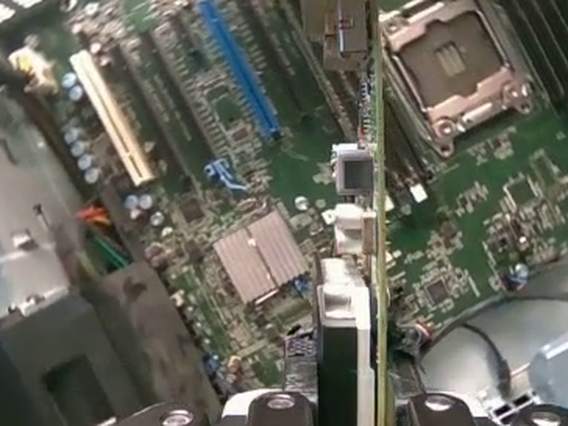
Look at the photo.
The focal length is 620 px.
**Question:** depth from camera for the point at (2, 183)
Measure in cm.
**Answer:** It's about 30.2 cm away.

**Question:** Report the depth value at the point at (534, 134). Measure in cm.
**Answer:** Around 36.6 cm.

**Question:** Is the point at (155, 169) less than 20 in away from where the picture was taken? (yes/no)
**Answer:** Yes.

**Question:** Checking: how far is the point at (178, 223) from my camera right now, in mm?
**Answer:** It's 379 mm away.

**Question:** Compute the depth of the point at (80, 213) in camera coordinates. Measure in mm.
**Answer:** Looks like 338 mm.

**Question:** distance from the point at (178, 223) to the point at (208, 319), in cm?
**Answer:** About 6.1 cm apart.

